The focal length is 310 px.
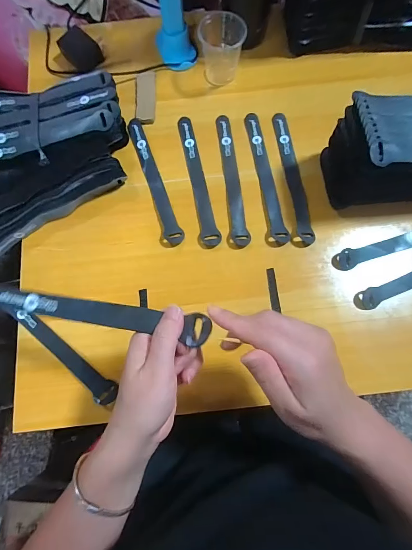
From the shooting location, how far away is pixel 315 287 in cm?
38.4

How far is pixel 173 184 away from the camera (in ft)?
1.401

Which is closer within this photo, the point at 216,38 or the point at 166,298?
the point at 166,298

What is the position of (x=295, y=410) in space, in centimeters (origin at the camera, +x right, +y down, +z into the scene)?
(6.3, 9.5, 21.5)

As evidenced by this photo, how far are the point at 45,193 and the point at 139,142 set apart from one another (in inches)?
5.88

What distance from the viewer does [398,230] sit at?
0.402 m

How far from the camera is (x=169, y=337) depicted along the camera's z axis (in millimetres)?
235

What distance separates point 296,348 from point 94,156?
364 millimetres

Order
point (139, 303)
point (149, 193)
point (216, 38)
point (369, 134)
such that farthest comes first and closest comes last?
point (216, 38) > point (149, 193) > point (139, 303) > point (369, 134)

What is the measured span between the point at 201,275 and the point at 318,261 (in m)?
0.152

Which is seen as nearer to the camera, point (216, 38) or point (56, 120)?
point (56, 120)

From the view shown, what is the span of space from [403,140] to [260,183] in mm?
169

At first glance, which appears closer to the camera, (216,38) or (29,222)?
(29,222)

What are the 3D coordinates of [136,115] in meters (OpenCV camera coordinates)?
(-0.105, -0.242, 0.464)

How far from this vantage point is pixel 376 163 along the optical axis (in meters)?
0.314

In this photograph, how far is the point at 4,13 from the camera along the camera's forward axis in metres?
0.547

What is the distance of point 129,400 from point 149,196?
0.281 m

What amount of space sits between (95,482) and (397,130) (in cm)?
43.1

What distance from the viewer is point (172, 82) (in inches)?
19.26

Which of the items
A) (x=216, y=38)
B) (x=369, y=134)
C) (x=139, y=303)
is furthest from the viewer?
(x=216, y=38)

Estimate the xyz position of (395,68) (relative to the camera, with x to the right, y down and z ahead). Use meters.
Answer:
(0.287, -0.312, 0.465)

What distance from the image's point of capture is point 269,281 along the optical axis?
1.272 ft

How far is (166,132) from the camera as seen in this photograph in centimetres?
45.4
